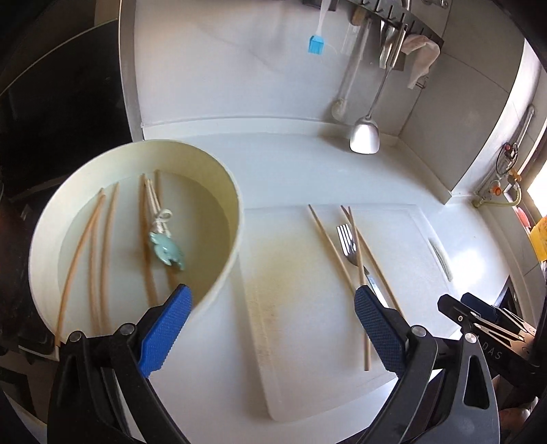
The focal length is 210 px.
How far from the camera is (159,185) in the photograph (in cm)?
27.4

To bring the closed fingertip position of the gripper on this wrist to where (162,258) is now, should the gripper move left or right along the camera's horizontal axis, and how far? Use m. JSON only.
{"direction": "left", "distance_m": 0.103}

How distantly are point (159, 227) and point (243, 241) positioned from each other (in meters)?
0.104

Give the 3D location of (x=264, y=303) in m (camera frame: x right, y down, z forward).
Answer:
(-0.010, 0.082, 0.218)

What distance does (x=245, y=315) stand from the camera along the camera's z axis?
0.212 m

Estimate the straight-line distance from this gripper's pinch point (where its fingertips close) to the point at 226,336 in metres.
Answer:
0.113

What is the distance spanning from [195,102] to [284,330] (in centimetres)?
44.1

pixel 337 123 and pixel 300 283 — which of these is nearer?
pixel 300 283

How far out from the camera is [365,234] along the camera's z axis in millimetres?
303

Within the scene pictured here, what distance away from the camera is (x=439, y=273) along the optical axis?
0.283 meters

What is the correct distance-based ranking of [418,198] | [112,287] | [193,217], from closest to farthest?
[112,287]
[193,217]
[418,198]

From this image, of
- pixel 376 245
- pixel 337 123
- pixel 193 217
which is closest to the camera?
pixel 193 217

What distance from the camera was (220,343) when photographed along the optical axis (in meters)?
0.189

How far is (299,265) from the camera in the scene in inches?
9.95

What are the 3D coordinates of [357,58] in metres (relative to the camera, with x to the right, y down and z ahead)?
(0.192, -0.389, 0.333)

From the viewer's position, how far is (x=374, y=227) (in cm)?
31.5

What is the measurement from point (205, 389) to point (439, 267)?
40.5 cm

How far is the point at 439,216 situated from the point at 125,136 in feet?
2.330

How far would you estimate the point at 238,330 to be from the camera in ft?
0.659

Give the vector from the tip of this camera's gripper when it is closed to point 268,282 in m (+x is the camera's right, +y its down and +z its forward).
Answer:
(-0.005, 0.028, 0.103)

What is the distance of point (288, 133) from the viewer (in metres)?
0.472

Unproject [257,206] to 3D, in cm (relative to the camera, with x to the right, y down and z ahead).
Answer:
(-2.4, -3.2, 31.0)

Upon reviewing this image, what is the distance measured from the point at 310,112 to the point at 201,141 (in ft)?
0.877

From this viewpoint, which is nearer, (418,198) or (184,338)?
(184,338)

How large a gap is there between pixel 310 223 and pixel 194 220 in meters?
0.158

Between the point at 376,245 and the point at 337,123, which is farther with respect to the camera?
the point at 337,123

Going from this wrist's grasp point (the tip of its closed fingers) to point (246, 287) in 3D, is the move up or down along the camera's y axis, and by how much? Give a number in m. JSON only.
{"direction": "down", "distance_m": 0.031}
